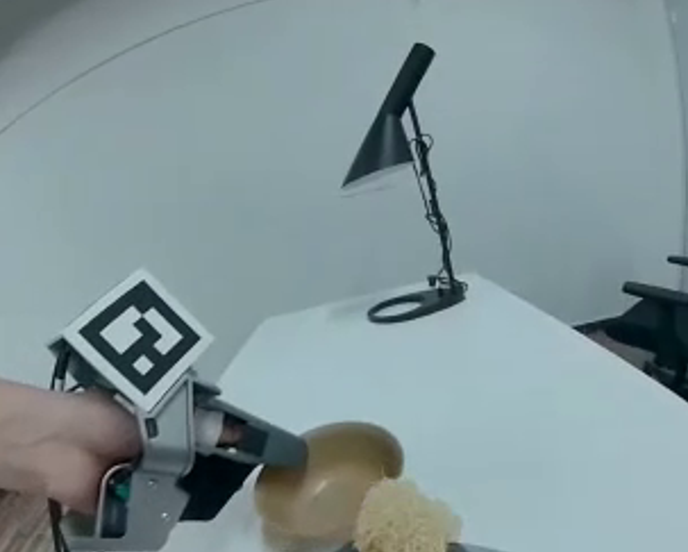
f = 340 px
Camera-to-pixel x=371, y=196 range? Measure in feet. Answer in a sentence.
Answer:
Seen from the camera, pixel x=371, y=196 lies at a depth of 5.7 ft.
Quick one: depth of pixel x=196, y=164? Measure in feet. Answer in a sentence.
Answer:
The camera is separated from pixel x=196, y=164 by 5.7 ft.
So how far away from us is pixel x=602, y=169 in this picture? Measure in feet. Answer in a sentence.
Answer:
The scene depth at pixel x=602, y=169 is 5.0 ft.
Which of these is closer to the viewer: pixel x=232, y=262 or pixel x=550, y=475? Answer in a sentence.
Answer:
Comparing pixel x=232, y=262 with pixel x=550, y=475, the nearer to the camera is pixel x=550, y=475.
From the camera, how far is pixel x=219, y=341? Measure in feet. Answer in a sentence.
Answer:
The camera is separated from pixel x=219, y=341 by 6.1 ft.
How far back from the lens is pixel x=334, y=187? Measure in feet. Answer in a sentence.
Answer:
Looking through the camera, pixel x=334, y=187 is about 5.7 ft away.
